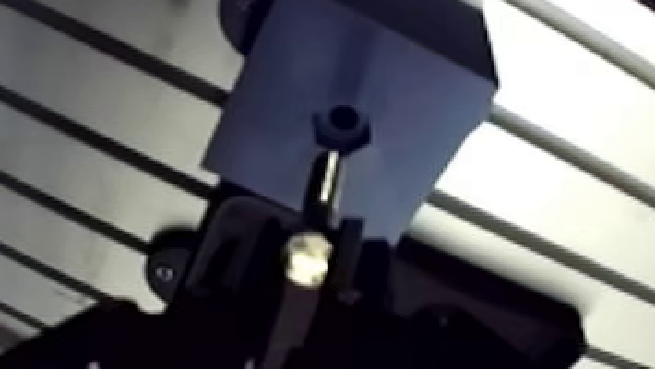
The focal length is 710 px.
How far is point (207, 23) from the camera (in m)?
0.278
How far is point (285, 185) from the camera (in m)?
0.238
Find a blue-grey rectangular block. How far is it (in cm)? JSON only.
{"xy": [371, 45], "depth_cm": 21.2}
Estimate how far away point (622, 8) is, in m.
0.277
